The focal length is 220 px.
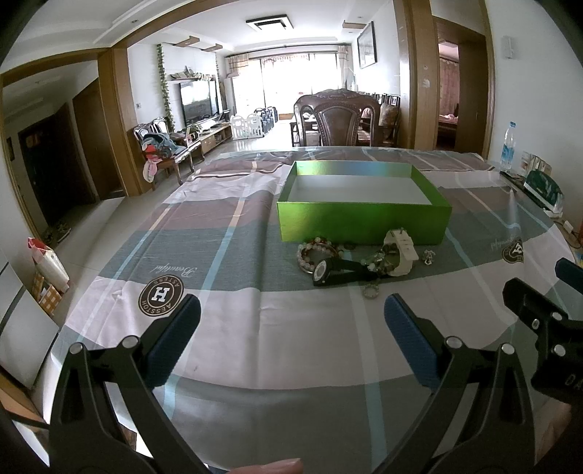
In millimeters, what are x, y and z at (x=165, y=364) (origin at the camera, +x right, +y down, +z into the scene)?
(-51, 53, 67)

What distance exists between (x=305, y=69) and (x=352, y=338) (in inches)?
250.42

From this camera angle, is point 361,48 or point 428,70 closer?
point 428,70

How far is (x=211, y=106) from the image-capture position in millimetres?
4461

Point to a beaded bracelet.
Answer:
(313, 252)

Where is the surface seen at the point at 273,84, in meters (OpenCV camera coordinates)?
(-0.484, -3.939, 5.088)

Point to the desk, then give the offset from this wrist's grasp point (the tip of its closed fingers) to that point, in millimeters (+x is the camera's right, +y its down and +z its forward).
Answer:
(254,328), offset (-42, 79, 111)

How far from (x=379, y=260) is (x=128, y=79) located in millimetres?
3665

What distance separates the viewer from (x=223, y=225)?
0.428 metres

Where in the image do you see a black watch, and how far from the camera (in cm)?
(328,272), 27.4 cm

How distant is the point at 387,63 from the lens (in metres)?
2.371

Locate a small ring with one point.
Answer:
(370, 292)

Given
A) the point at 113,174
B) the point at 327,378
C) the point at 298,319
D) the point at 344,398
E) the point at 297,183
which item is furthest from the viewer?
the point at 113,174

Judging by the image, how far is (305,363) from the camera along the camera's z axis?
20.3cm

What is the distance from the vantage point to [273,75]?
495.6 centimetres

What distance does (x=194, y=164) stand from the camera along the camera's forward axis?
342.3 centimetres

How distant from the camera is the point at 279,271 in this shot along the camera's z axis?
31.8 centimetres

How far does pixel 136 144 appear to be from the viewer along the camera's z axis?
2.460 meters

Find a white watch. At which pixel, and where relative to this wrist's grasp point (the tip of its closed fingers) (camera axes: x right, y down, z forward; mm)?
(400,250), offset (134, -12, 120)

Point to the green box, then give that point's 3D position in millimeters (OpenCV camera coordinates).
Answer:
(360, 222), at (103, -12, 322)

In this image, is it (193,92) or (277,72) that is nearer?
(193,92)

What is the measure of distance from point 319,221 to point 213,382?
0.257m

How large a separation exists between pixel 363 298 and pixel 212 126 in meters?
5.140
